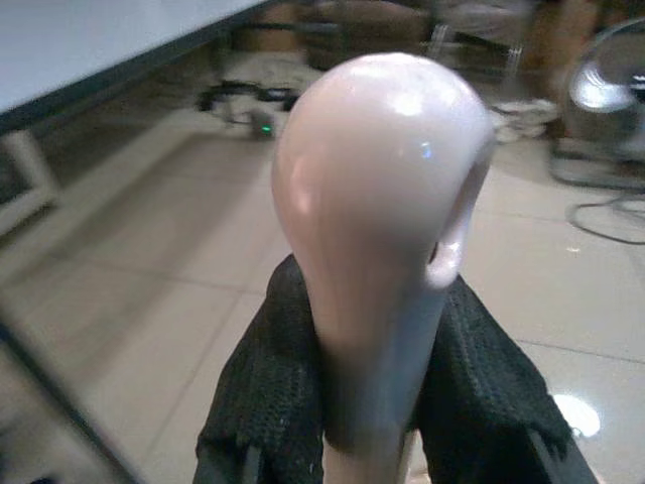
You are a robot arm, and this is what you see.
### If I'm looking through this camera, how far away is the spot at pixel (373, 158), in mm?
The spot at pixel (373, 158) sits 69 millimeters from the camera.

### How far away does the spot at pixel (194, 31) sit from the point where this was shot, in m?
The depth of the spot at pixel (194, 31) is 0.622 meters.

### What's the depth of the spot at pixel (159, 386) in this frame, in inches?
The depth of the spot at pixel (159, 386) is 33.2 inches.

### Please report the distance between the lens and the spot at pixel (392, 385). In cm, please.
The spot at pixel (392, 385) appears at a camera distance of 6.6 centimeters.

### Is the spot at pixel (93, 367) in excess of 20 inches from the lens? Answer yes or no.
Yes

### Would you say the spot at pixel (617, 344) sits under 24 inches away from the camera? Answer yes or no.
No

